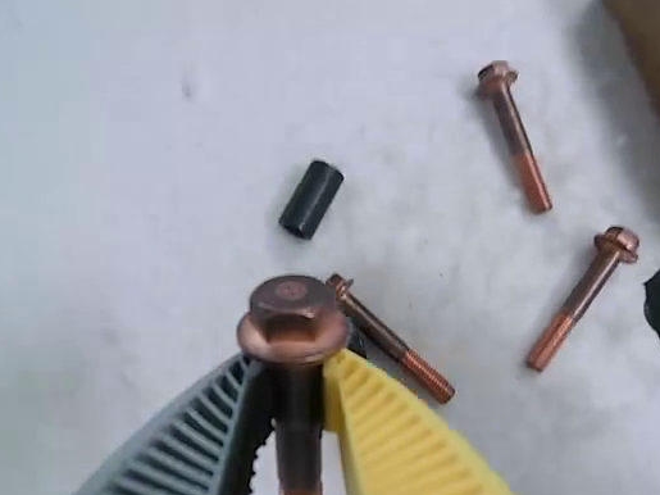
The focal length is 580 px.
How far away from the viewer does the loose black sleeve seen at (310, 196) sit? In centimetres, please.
27.6
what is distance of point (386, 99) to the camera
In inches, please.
11.9
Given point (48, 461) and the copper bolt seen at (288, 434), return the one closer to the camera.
copper bolt seen at (288, 434)
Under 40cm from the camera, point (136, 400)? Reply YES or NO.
YES
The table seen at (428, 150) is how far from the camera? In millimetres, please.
292
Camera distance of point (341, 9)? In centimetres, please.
31.8
